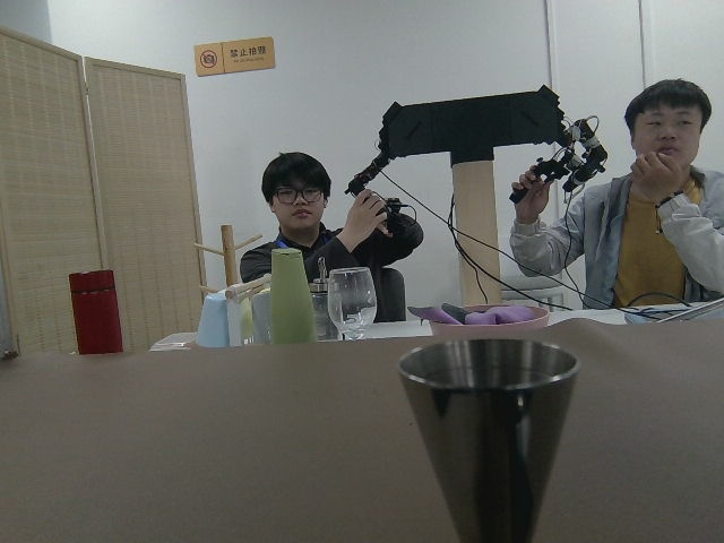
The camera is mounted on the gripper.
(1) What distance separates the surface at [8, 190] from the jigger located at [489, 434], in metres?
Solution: 1.803m.
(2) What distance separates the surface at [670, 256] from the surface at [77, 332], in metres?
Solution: 1.386m.
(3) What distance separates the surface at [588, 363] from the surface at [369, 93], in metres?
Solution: 2.230m.
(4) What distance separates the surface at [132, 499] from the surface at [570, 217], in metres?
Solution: 1.514m.
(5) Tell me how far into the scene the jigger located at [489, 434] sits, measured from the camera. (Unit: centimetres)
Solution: 12.4cm.
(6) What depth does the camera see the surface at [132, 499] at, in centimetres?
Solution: 32.7cm.
